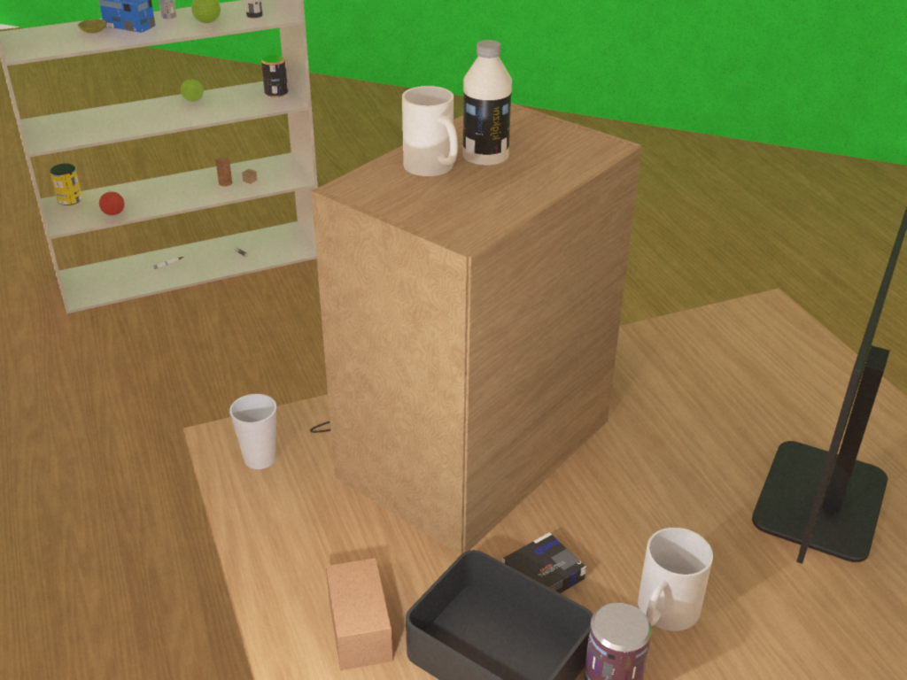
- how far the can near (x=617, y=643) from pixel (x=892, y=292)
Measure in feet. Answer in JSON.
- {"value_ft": 8.1}
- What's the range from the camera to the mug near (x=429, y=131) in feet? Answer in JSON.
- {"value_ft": 4.4}
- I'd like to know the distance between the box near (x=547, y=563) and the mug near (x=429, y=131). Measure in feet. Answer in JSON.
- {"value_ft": 2.0}
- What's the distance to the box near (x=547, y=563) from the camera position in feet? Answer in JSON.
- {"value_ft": 4.8}
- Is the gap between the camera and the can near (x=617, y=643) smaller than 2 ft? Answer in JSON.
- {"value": false}
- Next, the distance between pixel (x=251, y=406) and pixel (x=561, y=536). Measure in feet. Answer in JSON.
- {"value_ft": 1.7}
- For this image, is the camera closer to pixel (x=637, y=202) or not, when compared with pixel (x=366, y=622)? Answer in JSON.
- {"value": false}
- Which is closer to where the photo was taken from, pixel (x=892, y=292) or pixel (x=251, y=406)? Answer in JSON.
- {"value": "pixel (x=251, y=406)"}
